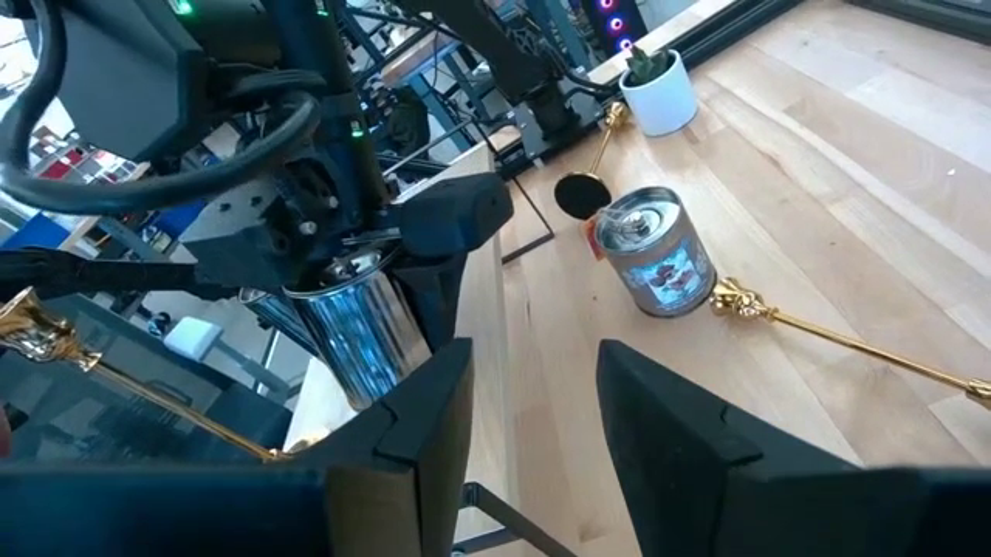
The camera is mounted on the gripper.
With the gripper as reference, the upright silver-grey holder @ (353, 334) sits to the left.
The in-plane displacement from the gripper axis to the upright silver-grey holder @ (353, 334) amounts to 8.5cm to the left and 6.8cm down.
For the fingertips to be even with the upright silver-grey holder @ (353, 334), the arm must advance 14.3cm.
